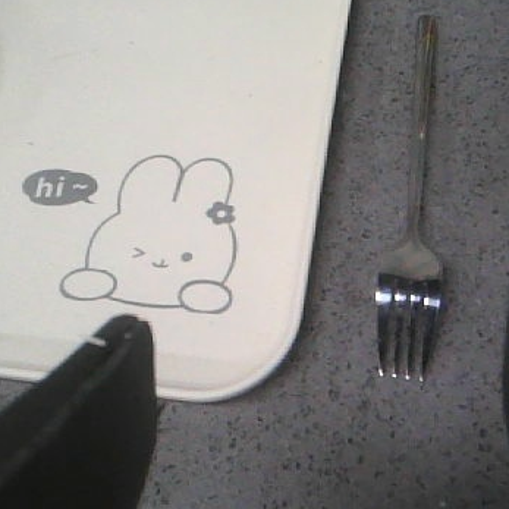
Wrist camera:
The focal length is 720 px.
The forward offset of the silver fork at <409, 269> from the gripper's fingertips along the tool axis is 15.1 cm.
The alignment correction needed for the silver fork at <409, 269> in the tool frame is 3.1 cm to the right and 6.6 cm down.
